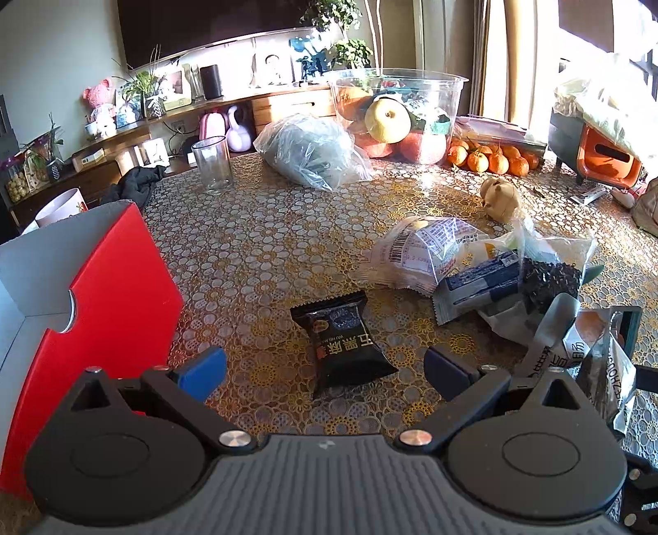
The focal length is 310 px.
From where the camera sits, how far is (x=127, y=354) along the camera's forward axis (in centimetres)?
16.8

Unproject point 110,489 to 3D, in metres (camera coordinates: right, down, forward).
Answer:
(-0.041, 0.041, 0.037)

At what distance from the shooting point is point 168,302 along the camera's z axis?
235 millimetres

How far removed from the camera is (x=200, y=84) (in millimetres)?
1460

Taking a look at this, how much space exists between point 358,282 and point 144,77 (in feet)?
6.219

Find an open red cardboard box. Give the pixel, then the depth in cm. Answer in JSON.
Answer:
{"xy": [107, 296], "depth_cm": 15.6}

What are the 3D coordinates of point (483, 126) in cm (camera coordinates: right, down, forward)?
(29.5, -27.9, 47.8)

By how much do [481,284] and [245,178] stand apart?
39.7 centimetres

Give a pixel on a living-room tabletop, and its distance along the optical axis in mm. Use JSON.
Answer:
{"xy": [263, 255], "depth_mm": 312}

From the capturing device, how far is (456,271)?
0.793ft

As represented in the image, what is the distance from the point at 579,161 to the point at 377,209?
0.408 metres

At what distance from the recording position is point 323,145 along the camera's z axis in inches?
14.78

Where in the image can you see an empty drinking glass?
(212,165)

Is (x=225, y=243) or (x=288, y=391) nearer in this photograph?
(x=288, y=391)

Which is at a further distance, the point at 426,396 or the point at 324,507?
the point at 426,396

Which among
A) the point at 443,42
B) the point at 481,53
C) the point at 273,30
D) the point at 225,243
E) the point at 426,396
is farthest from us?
the point at 273,30

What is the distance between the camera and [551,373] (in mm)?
76

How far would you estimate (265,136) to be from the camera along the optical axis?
49.3cm

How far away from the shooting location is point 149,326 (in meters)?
0.202

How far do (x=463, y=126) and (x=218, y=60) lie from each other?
63.07 inches
